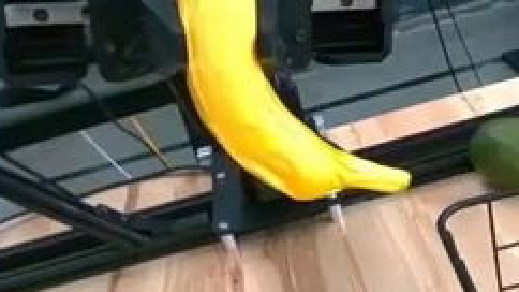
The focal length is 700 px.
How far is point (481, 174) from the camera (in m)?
0.641
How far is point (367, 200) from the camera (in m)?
0.677
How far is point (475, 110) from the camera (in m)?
0.786
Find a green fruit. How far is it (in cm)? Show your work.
Location: (515, 153)
Opposite edges: (513, 119), (513, 187)
Apparent size = 187 - 119 = 68 px
Actual size ≈ 6.3 cm
Distance = focal length × actual size / apparent size = 700 × 6.3 / 68 = 64.9 cm
